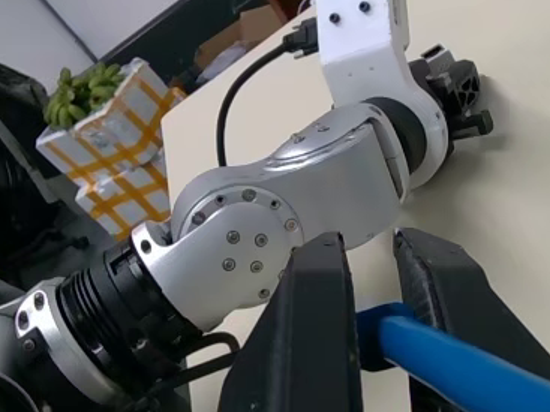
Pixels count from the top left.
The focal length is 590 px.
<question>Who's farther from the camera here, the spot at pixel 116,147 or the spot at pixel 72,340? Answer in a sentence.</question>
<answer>Out of the spot at pixel 116,147 and the spot at pixel 72,340, the one further from the camera is the spot at pixel 116,147.</answer>
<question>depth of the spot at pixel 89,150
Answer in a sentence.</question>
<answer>The camera is separated from the spot at pixel 89,150 by 151.0 centimeters.</answer>
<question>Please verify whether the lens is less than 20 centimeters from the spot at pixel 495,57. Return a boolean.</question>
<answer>False</answer>
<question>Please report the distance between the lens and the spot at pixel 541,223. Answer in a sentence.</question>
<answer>Judging by eye, the spot at pixel 541,223 is 27.5 centimeters from the camera.</answer>
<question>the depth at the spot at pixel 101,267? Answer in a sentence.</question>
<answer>Seen from the camera, the spot at pixel 101,267 lies at a depth of 25.8 centimeters.</answer>
